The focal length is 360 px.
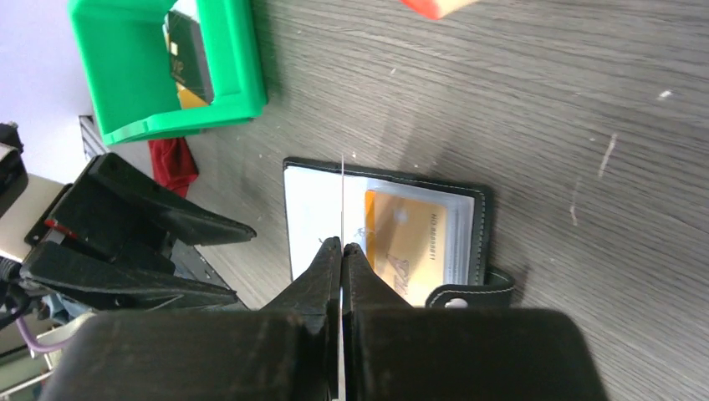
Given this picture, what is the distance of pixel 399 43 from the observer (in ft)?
0.602

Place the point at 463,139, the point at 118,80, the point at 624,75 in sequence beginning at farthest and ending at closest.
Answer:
the point at 118,80 > the point at 463,139 > the point at 624,75

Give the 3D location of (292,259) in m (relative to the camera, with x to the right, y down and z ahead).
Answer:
(-0.044, 0.041, 0.275)

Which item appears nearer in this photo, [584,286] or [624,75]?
[624,75]

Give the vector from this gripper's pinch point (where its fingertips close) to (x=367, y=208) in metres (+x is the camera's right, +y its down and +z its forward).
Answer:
(0.013, -0.016, 0.060)

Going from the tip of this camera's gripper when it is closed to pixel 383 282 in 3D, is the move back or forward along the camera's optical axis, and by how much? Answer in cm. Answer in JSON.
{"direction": "back", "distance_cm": 5.1}

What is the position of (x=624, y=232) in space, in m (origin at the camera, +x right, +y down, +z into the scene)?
(0.104, 0.011, 0.136)

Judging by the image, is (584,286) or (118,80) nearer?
(584,286)

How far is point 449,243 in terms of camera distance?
0.176m

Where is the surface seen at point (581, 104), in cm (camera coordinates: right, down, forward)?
(8.8, -3.8, 13.6)

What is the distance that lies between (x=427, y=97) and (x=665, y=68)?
0.090m

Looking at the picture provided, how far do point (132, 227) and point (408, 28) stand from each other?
241 millimetres

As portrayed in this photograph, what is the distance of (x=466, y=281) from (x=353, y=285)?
0.101 m

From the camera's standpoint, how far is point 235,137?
31.5cm

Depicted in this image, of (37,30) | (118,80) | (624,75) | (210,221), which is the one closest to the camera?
(624,75)

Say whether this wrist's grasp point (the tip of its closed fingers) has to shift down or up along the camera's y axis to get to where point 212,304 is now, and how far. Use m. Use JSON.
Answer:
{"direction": "down", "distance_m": 0.053}

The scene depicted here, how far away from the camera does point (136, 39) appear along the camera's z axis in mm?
328

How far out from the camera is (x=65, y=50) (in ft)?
2.040

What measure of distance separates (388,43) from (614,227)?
0.134m

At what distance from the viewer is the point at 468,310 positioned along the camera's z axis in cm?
3.5

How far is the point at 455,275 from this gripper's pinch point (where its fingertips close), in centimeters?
6.4

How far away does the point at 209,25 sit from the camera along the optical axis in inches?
8.84

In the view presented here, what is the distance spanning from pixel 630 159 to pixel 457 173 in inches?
2.71

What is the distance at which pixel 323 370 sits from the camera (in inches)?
2.09

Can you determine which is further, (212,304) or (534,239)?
(212,304)

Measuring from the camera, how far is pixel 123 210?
26.9 centimetres

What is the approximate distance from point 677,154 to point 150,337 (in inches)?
6.24
